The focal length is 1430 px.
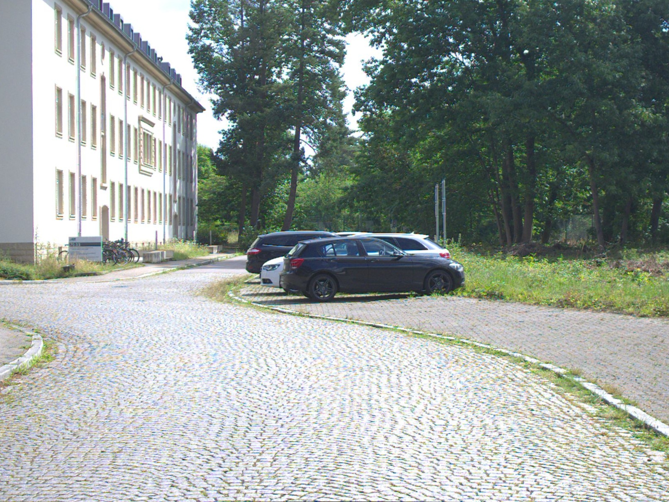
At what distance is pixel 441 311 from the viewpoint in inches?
1137

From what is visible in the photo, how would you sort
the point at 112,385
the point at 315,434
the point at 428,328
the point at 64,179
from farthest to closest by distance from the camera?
1. the point at 64,179
2. the point at 428,328
3. the point at 112,385
4. the point at 315,434

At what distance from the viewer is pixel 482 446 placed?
10430 mm

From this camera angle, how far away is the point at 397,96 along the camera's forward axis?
7806 centimetres

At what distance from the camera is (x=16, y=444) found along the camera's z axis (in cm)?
1053

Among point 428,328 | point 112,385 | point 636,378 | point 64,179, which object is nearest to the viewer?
point 112,385

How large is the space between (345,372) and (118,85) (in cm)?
6065

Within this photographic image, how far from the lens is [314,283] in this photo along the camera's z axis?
3241 cm

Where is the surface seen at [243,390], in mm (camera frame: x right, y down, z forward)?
(-884, 1338, 13907)

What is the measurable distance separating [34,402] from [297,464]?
4658 mm

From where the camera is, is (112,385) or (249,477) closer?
(249,477)

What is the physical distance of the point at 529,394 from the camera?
13913 millimetres

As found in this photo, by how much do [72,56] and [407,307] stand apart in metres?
35.4

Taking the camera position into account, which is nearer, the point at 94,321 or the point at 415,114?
the point at 94,321

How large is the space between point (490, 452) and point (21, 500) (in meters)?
3.50

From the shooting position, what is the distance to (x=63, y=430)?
36.8 feet

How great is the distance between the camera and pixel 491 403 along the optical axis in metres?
13.1

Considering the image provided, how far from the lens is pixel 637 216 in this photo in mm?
75316

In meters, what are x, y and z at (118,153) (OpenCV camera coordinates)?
(-11.27, -5.04, 74.56)

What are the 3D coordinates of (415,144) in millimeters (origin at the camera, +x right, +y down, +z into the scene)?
(4415, -5722, 77948)

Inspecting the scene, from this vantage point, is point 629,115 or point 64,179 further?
point 629,115

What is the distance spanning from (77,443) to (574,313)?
17886 millimetres

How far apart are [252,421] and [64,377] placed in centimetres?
472
